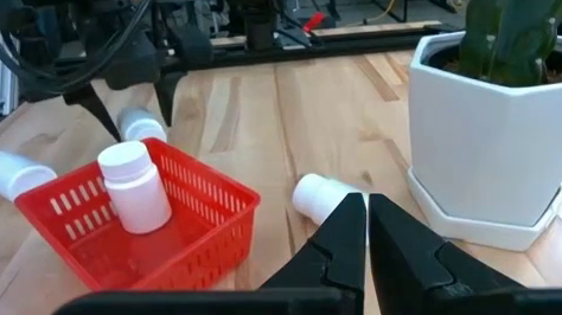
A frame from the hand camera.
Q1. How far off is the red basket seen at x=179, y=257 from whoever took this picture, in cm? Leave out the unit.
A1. 22.9

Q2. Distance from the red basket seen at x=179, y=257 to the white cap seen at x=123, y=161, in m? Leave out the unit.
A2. 0.108

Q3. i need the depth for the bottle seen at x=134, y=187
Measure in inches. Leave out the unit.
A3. 11.7

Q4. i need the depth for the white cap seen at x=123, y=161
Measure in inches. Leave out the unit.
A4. 11.5

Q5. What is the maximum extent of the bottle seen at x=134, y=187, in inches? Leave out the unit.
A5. 3.0

